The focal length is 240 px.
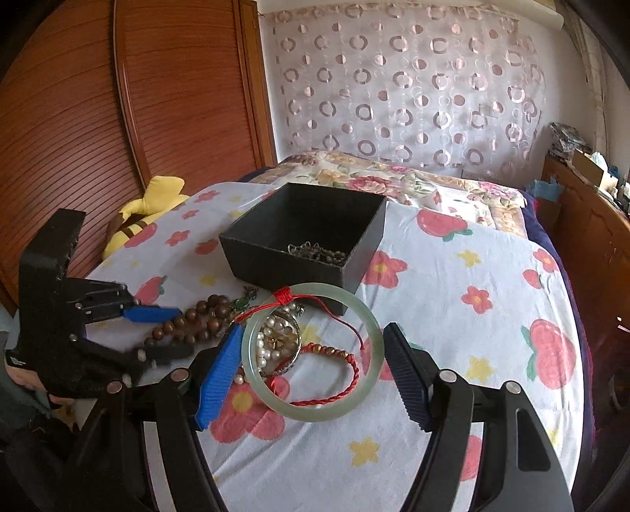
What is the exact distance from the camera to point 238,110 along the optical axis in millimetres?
1035

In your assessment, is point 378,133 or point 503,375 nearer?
point 503,375

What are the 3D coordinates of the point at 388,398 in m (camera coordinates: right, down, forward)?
(0.051, 0.092, 0.144)

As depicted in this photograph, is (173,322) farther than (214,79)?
No

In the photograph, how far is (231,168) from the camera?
1.138 meters

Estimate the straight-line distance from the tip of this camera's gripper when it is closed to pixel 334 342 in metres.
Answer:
0.062

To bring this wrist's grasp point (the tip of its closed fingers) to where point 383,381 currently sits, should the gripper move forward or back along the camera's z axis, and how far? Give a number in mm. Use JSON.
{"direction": "forward", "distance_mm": 25}

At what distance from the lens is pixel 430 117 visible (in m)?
1.461

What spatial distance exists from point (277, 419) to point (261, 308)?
86 millimetres

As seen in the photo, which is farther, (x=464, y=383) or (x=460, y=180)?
(x=460, y=180)

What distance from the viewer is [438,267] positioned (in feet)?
0.776

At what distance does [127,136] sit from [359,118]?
5.622 ft

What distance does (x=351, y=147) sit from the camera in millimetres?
1926

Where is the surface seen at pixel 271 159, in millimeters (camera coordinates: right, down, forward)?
(-416, -1042, 2205)

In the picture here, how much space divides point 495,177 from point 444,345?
2.037 metres

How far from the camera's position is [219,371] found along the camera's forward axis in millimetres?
81

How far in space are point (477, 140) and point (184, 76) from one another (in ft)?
6.406

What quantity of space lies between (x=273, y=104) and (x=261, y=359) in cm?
237.9

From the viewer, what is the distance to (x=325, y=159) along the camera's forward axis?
1.266 meters

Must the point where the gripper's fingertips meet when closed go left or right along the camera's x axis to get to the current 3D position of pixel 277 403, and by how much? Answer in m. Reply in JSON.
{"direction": "left", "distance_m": 0.018}

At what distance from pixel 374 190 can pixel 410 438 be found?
102.7 centimetres

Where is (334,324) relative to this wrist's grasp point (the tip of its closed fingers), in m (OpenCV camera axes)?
(0.016, 0.012, 0.069)

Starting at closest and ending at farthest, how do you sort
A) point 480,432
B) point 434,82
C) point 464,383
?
point 464,383, point 480,432, point 434,82

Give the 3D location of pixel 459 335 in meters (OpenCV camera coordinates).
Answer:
(0.122, 0.059, 0.172)

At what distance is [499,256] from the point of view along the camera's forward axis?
0.236 m

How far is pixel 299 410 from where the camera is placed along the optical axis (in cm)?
10.2

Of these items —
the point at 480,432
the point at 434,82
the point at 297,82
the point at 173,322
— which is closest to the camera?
the point at 480,432
